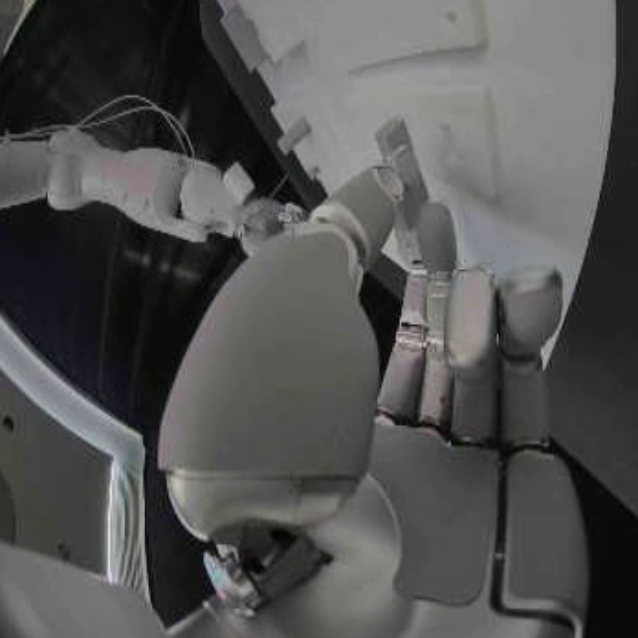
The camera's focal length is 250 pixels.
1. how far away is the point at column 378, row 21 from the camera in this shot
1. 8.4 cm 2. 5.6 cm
1.
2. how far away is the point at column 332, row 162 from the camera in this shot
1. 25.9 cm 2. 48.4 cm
1.
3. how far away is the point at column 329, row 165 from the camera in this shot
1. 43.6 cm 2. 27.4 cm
2.
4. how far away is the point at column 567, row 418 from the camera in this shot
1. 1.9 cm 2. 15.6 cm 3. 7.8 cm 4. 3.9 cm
2.
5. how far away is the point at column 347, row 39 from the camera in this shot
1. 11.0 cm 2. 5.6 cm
1.
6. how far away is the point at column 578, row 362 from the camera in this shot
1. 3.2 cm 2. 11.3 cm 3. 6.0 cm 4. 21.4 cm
2.
